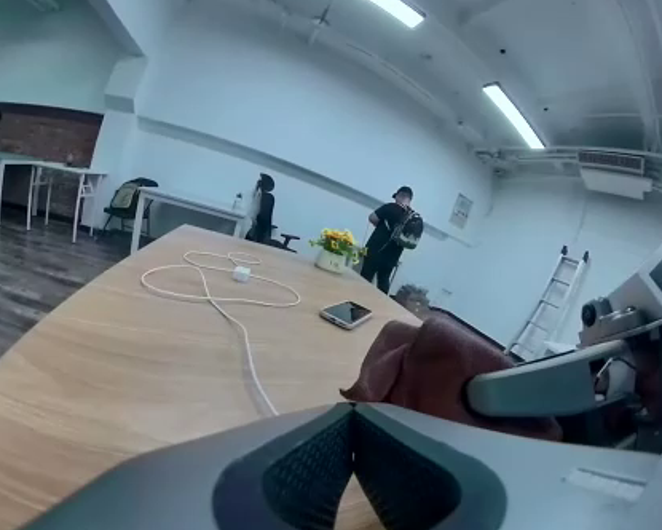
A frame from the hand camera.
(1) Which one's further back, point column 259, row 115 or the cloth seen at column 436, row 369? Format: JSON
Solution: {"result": "point column 259, row 115"}
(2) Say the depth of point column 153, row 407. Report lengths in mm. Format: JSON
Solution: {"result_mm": 166}
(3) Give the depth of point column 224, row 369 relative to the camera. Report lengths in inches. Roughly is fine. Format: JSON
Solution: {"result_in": 10}
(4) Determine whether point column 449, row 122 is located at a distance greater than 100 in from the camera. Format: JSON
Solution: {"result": true}
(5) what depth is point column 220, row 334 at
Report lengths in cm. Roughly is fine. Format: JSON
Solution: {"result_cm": 32}
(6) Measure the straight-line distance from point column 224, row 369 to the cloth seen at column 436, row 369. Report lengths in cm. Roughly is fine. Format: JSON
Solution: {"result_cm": 23}
